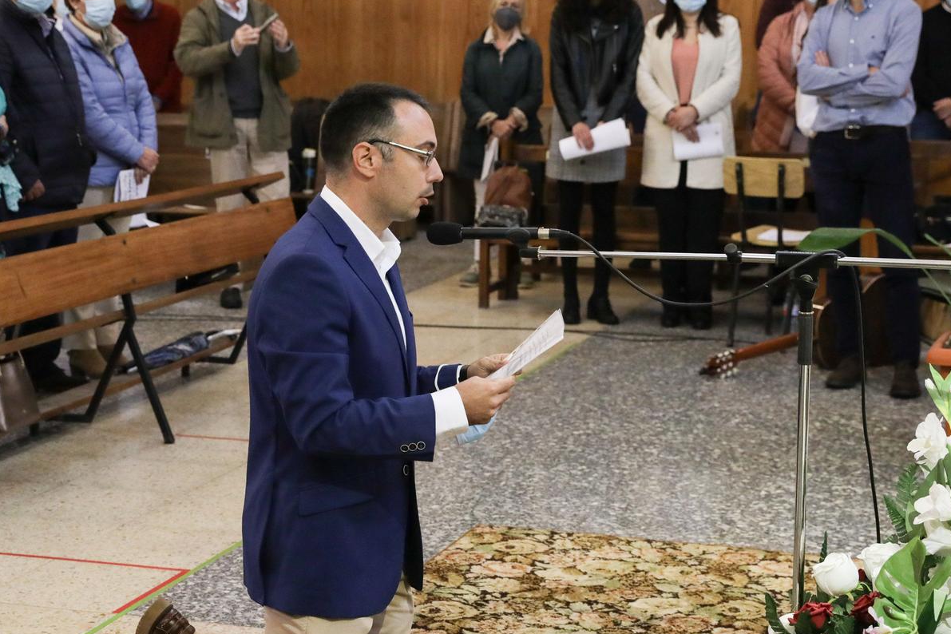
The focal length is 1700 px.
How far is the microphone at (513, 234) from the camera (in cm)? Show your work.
Edge pixels: (426, 233), (572, 233)
Actual size across the line of sight ~ 27.2 cm
Apparent size = 572 - 426 = 146 px
Distance from the camera = focal length * actual size / apparent size = 1700 * 27.2 / 146 = 316.7 cm
